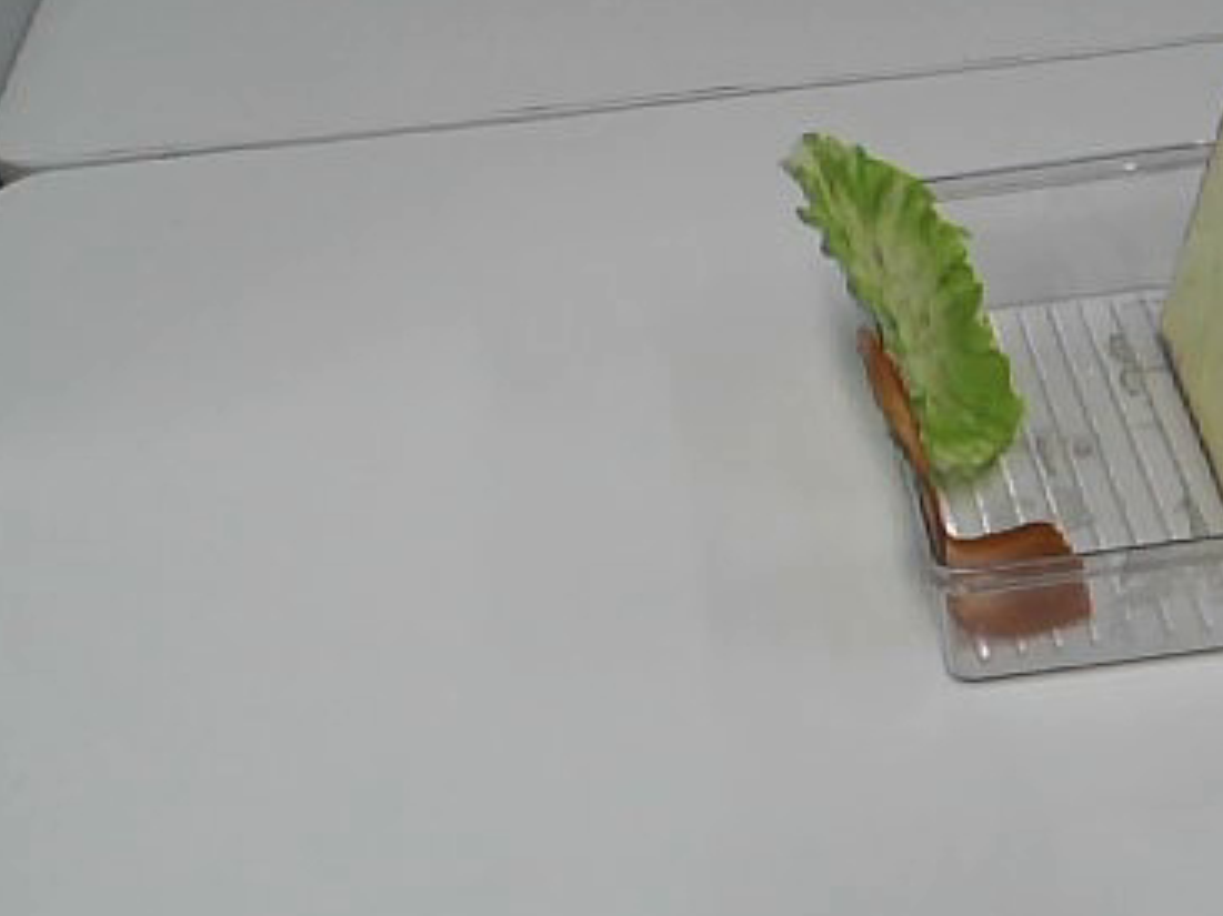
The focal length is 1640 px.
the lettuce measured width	0.04 m
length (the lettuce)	0.11 m
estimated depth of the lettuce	0.51 m
